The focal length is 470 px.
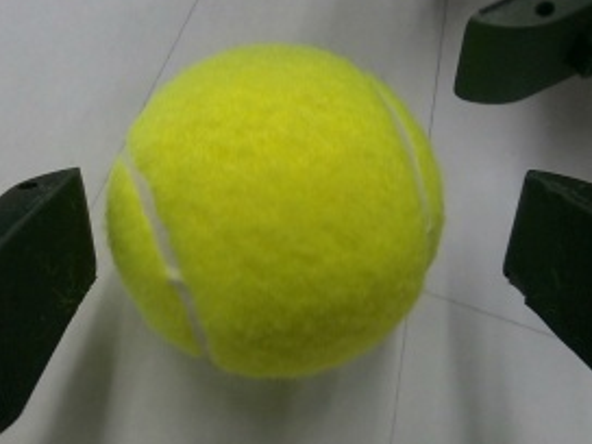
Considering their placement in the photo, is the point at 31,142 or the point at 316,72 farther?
the point at 31,142

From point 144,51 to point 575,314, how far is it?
0.454 feet

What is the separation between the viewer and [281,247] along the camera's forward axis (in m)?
0.068

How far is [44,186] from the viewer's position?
0.080m

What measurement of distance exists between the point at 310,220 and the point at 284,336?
19 mm

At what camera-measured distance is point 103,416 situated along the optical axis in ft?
0.336

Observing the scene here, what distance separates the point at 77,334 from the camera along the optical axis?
108 millimetres

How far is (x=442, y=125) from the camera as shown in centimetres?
17.3

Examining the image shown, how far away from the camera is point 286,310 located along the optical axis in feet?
0.231

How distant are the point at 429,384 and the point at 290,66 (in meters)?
0.093

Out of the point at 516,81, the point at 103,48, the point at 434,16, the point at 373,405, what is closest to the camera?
the point at 516,81

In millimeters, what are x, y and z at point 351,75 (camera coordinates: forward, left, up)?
(83, -9, 25)

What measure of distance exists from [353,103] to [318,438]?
0.081 metres

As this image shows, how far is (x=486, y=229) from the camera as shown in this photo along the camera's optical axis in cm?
15.8

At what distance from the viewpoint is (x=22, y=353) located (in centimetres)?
6.7

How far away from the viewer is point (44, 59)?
139 mm

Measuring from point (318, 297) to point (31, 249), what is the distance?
4.5 cm

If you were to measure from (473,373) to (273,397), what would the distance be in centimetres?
5.8

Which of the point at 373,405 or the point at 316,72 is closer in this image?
the point at 316,72

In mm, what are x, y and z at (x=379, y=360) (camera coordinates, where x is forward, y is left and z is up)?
(128, -22, -37)

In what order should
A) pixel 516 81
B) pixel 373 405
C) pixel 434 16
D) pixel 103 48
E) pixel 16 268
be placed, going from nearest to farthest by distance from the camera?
pixel 16 268 < pixel 516 81 < pixel 373 405 < pixel 103 48 < pixel 434 16

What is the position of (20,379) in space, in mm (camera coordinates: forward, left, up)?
(66, 41, -23)

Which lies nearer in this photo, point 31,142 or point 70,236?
point 70,236
